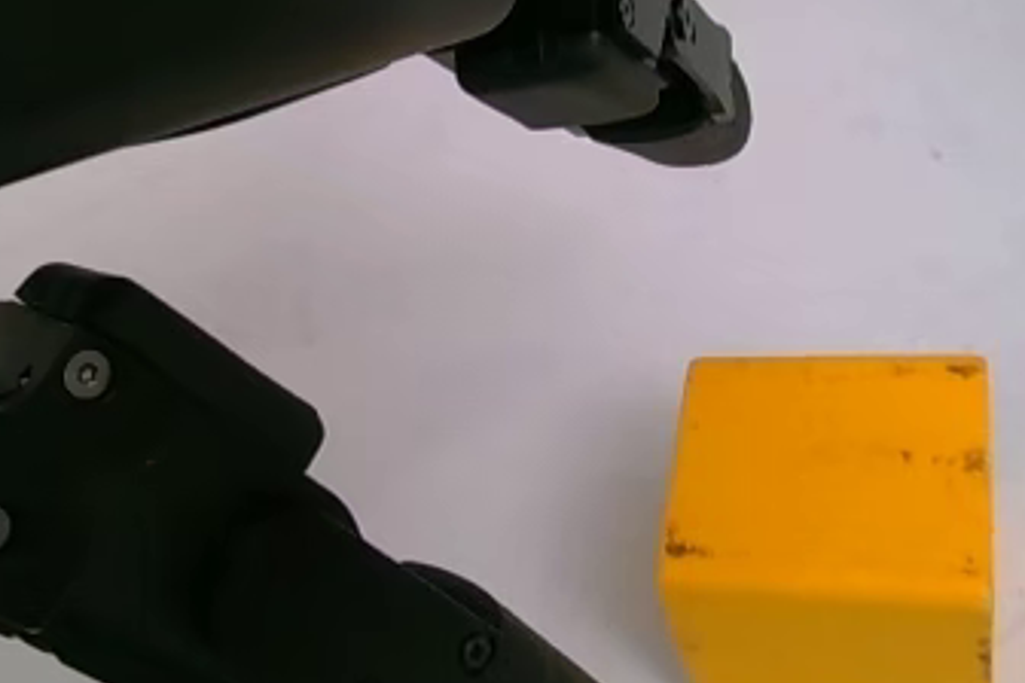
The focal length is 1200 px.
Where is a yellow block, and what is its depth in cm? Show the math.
Pixel: (834, 535)
Edges: (660, 542), (992, 542)
Span in the image = 992 - 660 = 332 px
Physical span ≈ 5.0 cm
Depth = focal length * physical span / span in the image = 1200 * 5.0 / 332 = 18.1 cm
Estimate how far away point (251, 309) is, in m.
0.34
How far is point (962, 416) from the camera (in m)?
0.19
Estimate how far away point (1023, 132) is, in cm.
28.5
